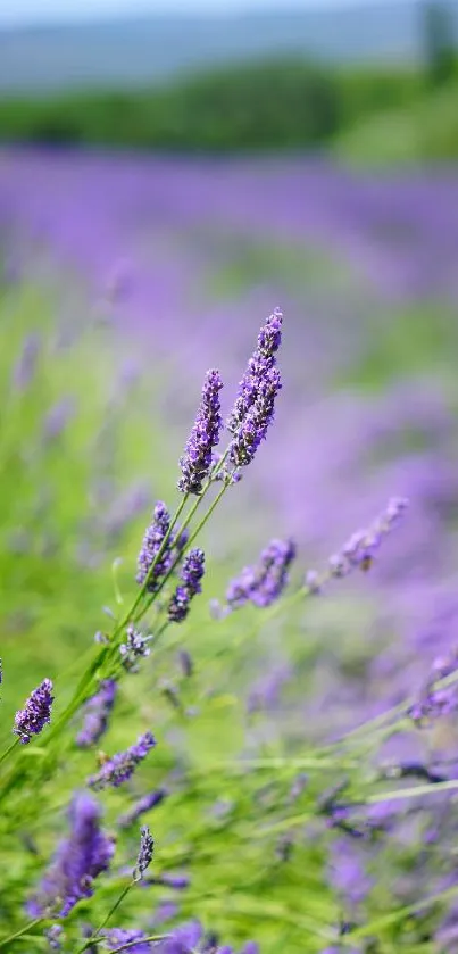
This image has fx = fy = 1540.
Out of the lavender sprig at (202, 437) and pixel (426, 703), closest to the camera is the lavender sprig at (202, 437).
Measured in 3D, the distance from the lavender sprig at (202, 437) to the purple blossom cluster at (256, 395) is 1.0 inches.
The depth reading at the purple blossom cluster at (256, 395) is 22.5 inches.
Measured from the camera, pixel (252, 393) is 22.6 inches away.
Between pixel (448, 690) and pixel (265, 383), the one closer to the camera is pixel (265, 383).
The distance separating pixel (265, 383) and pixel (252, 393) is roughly 0.4 inches.
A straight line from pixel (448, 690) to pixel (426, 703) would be 0.5 inches long.
